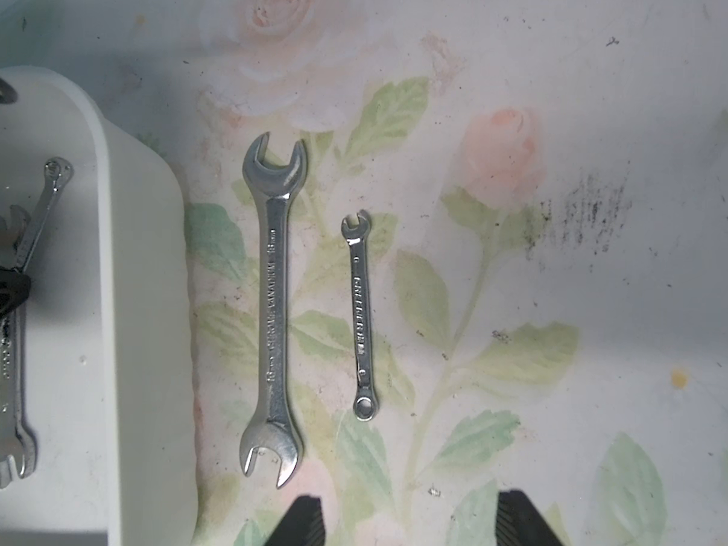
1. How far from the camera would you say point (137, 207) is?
19.5 centimetres.
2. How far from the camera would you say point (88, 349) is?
24.9 centimetres.
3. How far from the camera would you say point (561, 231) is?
19.3 centimetres.
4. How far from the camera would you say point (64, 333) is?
25.3 centimetres.
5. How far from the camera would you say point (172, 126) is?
25.0 centimetres.
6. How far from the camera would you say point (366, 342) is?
21.2 centimetres.
